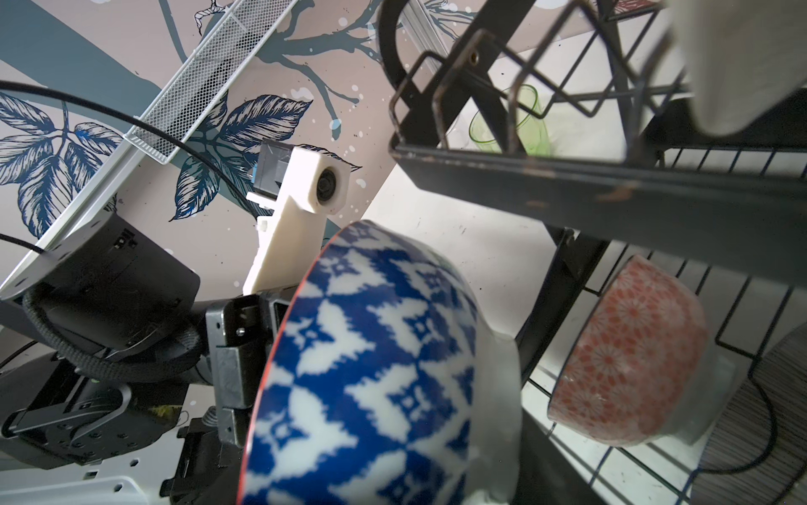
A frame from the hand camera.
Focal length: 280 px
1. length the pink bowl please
The physical length of the pink bowl comes to roughly 9.3 cm.
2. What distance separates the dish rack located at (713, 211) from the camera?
The depth of the dish rack located at (713, 211) is 3.8 cm.
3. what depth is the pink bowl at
The z-distance from the camera to the pink bowl is 13.7 cm.
